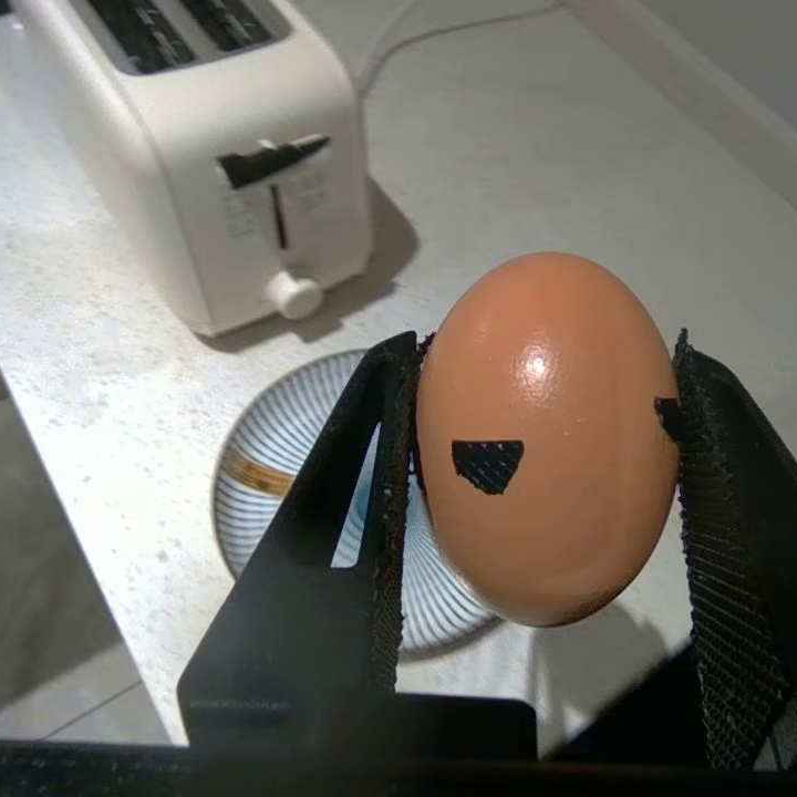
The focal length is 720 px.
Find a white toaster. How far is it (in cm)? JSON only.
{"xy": [205, 103], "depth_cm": 33.7}
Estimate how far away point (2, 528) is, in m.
1.169
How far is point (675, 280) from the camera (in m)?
0.545
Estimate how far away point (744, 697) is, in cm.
7.7
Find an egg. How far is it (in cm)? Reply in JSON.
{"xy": [549, 461], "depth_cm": 9.3}
